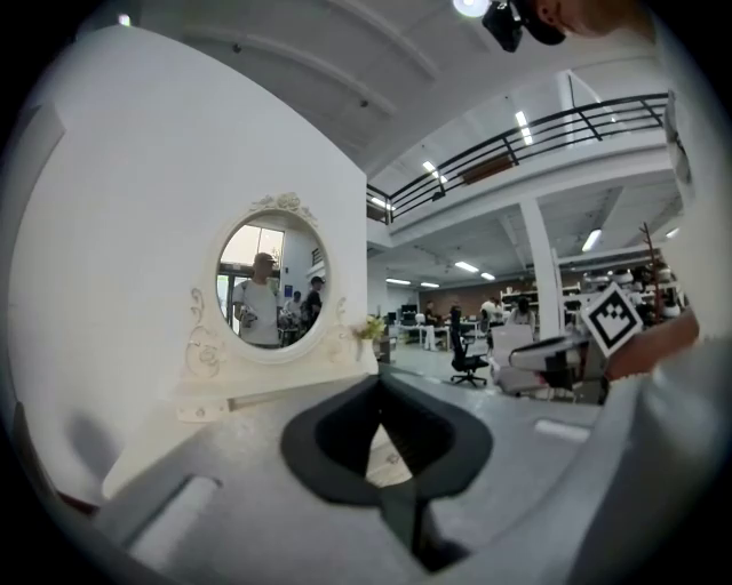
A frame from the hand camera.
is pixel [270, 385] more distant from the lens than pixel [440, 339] no
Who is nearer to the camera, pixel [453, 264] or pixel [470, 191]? pixel [470, 191]
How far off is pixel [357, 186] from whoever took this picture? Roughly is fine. 1.1 m
